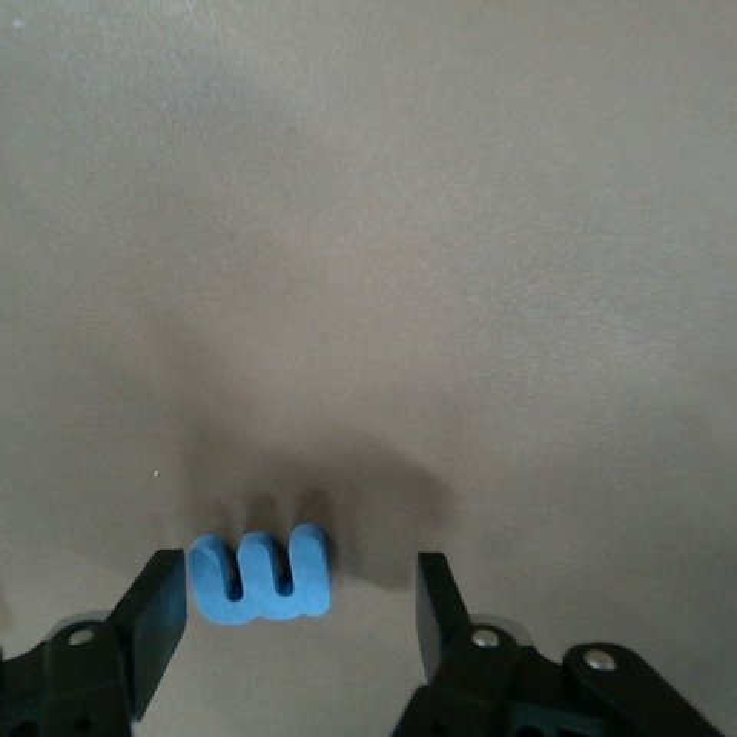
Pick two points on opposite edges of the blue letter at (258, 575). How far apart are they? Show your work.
Physical span: about 3.7 cm
Endpoints: (190, 583), (329, 568)
Span in pixels = sqrt((329 - 190)^2 + (583 - 568)^2) = 140 px
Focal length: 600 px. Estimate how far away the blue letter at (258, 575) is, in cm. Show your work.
Depth = focal length * physical span / span in pixels = 600 * 3.7 / 140 = 15.9 cm
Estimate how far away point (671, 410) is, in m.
0.154
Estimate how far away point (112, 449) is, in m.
0.158
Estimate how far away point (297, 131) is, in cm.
13.9
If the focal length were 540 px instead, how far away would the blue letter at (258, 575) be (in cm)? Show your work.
Depth = focal length * physical span / span in pixels = 540 * 3.7 / 140 = 14.3 cm
